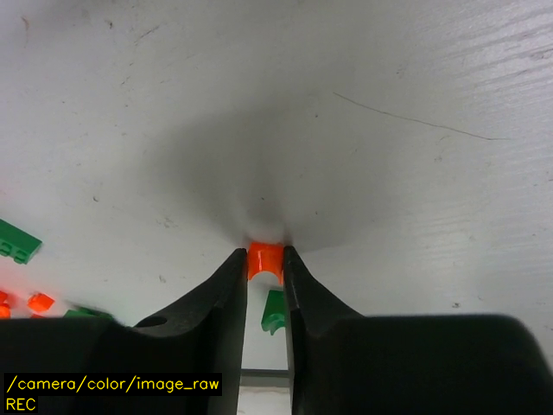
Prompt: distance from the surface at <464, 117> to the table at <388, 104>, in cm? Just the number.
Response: 2.1

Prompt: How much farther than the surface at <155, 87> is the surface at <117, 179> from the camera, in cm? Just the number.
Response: 3.4

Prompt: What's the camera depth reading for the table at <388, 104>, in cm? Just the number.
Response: 9.5

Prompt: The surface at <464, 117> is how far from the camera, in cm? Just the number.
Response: 9.3

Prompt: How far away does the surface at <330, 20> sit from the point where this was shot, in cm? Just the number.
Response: 8.4

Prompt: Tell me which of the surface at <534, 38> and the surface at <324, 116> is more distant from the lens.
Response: surface at <324, 116>

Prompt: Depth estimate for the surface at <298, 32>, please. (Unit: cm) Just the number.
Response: 8.7

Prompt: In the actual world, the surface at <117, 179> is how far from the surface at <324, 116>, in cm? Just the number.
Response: 9.0

